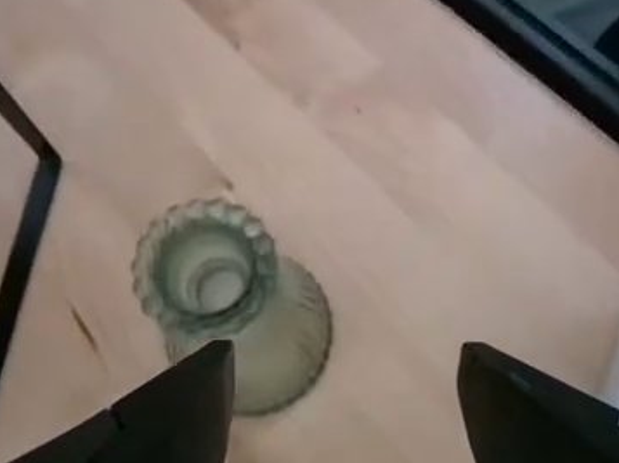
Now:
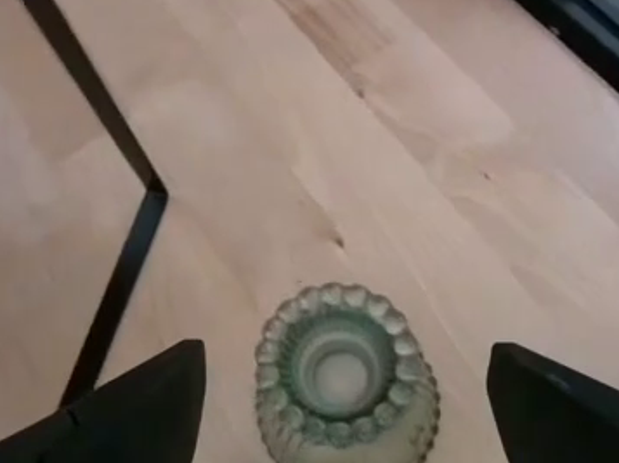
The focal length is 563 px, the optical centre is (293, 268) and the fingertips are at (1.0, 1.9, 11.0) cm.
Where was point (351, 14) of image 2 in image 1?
out of view
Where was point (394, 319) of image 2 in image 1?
[251, 222]
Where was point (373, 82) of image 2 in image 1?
[247, 34]
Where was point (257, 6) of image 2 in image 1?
out of view
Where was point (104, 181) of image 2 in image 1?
out of view
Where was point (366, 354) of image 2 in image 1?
[240, 265]
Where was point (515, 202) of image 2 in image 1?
[386, 131]
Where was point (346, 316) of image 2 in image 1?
[212, 228]
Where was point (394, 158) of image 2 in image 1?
[272, 102]
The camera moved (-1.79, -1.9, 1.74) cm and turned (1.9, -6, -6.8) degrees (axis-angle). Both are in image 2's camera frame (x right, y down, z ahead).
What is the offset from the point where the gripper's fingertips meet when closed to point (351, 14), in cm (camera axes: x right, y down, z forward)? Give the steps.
In image 1: out of view, so can't triangulate
Estimated depth: about 28.2 cm
Right of the camera = (x - centre x) * depth / focal length = (351 - 293) * 28.2 / 563 = 2.9 cm
Down from the camera = (y - centre y) * depth / focal length = (14 - 268) * 28.2 / 563 = -12.7 cm
From the fingertips = (right, down, depth) - fingertips = (2.9, -12.7, 28.2) - (1.0, 1.9, 11.0) = (1.9, -14.6, 17.2) cm
Would the fingertips close on that exact spot? no
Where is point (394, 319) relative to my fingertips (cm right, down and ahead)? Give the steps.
In image 1: (251, 222)
Lens distortion: small
With the camera's turn undone = (251, 222) rotated by (-1.9, 6, 6.8) degrees = (315, 240)
Disparity in x = 315 - 394 = -79 px
Pixels from centre = 315 - 293 = 22 px
Depth = (focal length * move right - pixels from centre * move ahead) / disparity = (563 * (-1.79) - 22 * 1.74) / (-79) = (-1007.77 - 38.28) / (-79) = -1046.05 / (-79) = 13.2 cm
Right of the camera = (x - centre x) * depth / focal length = (394 - 293) * 13.2 / 563 = 2.4 cm
Down from the camera = (y - centre y) * depth / focal length = (319 - 268) * 13.2 / 563 = 1.2 cm
From the fingertips = (right, down, depth) - fingertips = (2.4, 1.2, 13.2) - (1.0, 1.9, 11.0) = (1.4, -0.7, 2.2) cm
Would the fingertips close on that exact spot? no
